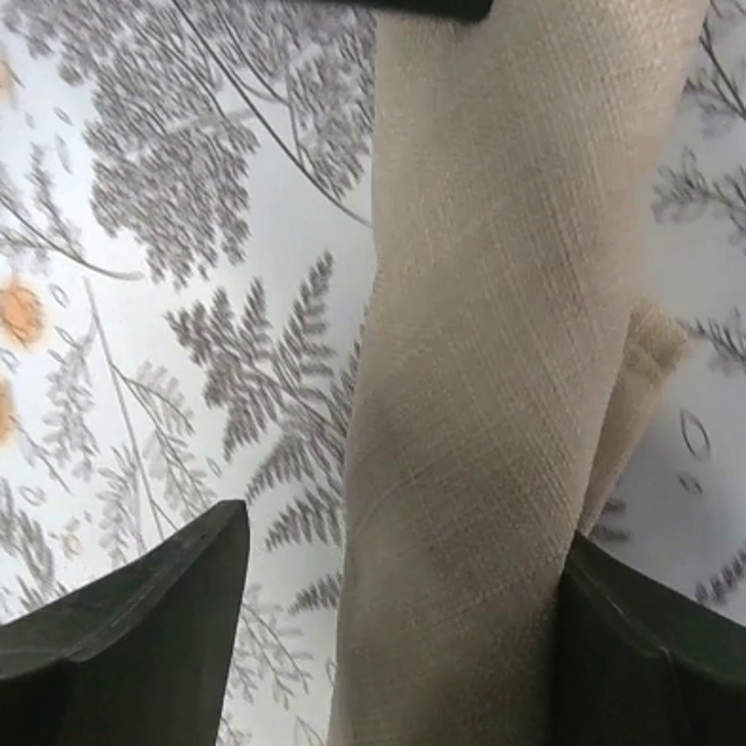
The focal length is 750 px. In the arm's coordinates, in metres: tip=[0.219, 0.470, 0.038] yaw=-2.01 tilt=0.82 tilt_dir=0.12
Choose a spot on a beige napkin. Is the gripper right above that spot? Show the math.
Beige napkin: pixel (504, 394)
Spot straight below the gripper: (423, 493)
Gap right in the picture ~ 0.035 m
Gap up in the picture ~ 0.032 m
Picture right, in the arm's axes = (cos(yaw), sin(yaw)) = (cos(-2.01), sin(-2.01)) = (-0.425, -0.905)
Picture up, in the arm's axes = (-sin(yaw), cos(yaw)) = (0.905, -0.425)
Move = gap right * picture right + gap up * picture up = 0.035 * (-0.425, -0.905) + 0.032 * (0.905, -0.425) = (0.014, -0.045) m
Target = tip + move = (0.219, 0.470) + (0.014, -0.045) = (0.233, 0.425) m
Length of the move = sqrt(0.014**2 + (-0.045)**2) = 0.047 m
Lined up (within 0.02 m)? 0.047 >= 0.02, so no
